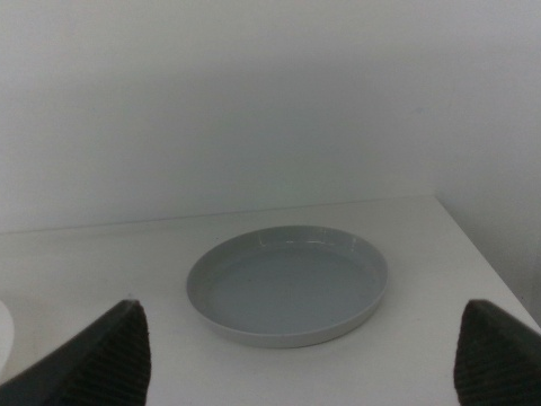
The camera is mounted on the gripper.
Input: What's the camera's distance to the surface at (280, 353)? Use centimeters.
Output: 40.7 centimeters
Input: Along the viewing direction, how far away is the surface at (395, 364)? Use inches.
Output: 15.2 inches
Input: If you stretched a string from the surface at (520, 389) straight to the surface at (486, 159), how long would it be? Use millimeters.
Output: 607 millimeters
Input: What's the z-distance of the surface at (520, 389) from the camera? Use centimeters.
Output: 9.1 centimeters
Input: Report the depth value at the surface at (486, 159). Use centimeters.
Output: 64.6 centimeters
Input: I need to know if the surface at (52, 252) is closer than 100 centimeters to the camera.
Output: Yep
